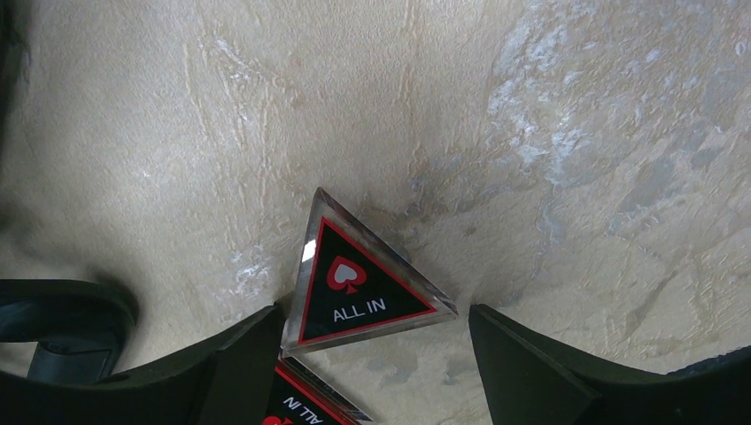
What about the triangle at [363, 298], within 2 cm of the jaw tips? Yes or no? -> yes
